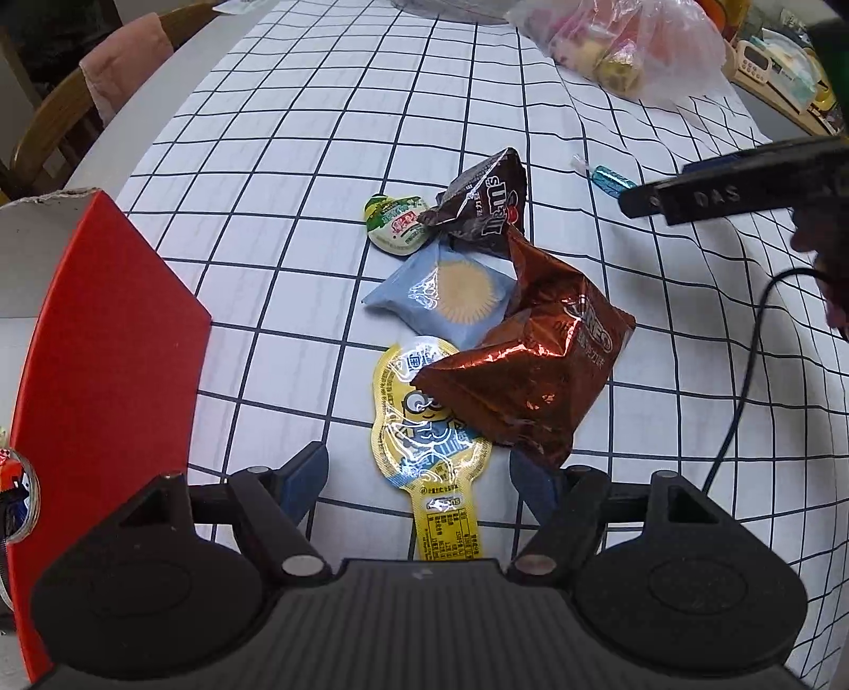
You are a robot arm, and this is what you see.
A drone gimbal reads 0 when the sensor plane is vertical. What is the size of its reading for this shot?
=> 68 deg
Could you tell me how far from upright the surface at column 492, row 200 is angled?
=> 40 deg
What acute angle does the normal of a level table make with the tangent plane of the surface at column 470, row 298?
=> 82 deg
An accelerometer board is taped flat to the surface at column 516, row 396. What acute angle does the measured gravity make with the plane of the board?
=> 44 deg
